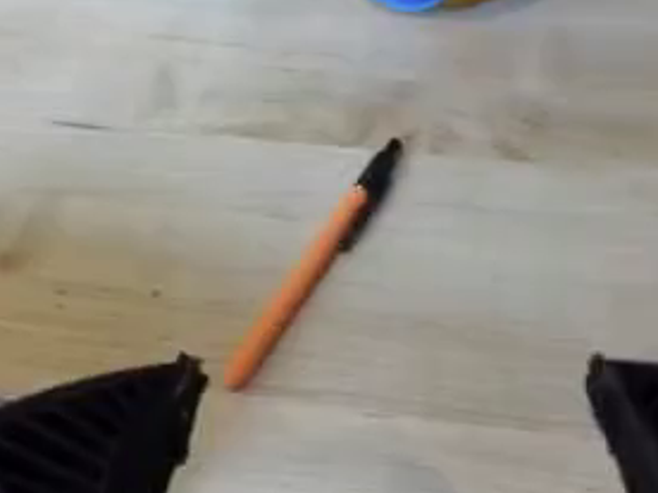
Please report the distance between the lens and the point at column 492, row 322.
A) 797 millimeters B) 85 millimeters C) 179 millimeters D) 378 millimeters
D)
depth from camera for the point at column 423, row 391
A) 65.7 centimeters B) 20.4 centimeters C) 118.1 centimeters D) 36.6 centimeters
D)
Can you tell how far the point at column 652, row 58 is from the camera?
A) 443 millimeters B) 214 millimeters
A)
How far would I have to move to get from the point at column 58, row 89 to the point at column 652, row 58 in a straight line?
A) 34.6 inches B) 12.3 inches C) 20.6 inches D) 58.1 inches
B)
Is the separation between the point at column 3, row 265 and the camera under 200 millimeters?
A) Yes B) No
B)
